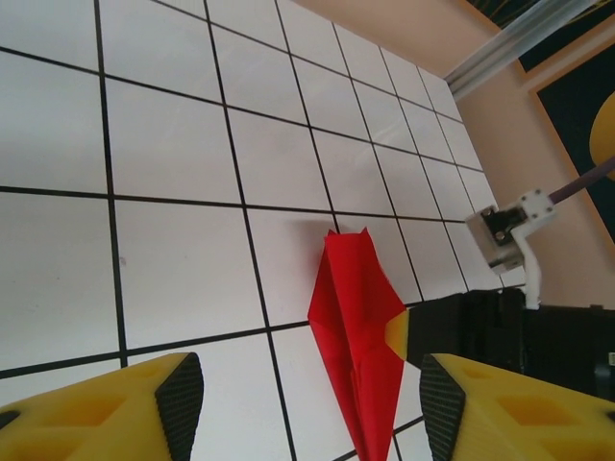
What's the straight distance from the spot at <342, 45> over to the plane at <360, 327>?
The distance is about 39.2cm.

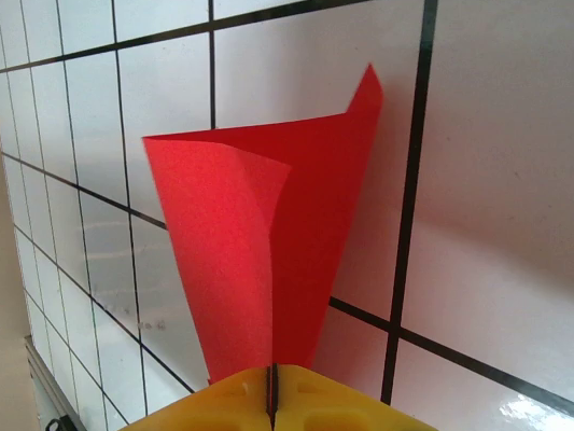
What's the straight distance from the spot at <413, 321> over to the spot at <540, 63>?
The distance is about 7.7cm.

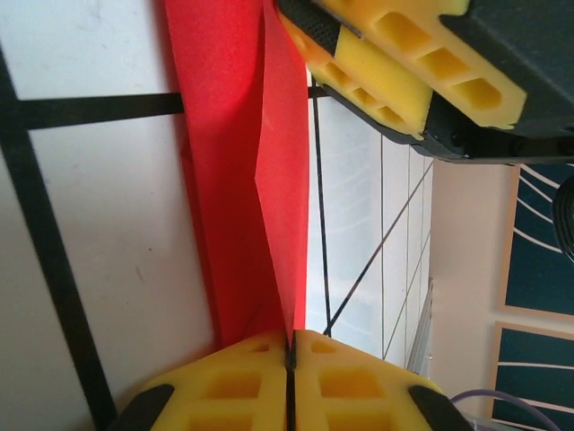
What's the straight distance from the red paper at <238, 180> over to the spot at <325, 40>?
The distance is about 4.6cm.

